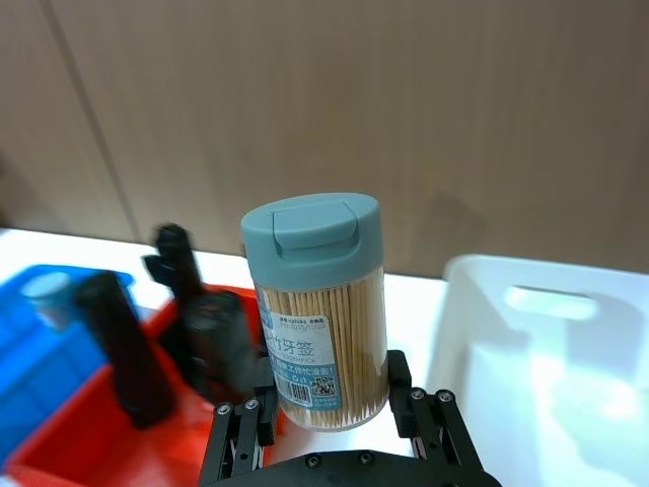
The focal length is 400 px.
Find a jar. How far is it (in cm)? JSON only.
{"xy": [319, 316], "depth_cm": 12.5}
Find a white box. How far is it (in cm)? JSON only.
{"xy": [549, 345], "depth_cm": 41.3}
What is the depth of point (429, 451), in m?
0.122
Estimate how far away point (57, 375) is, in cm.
41.5
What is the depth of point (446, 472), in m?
0.108
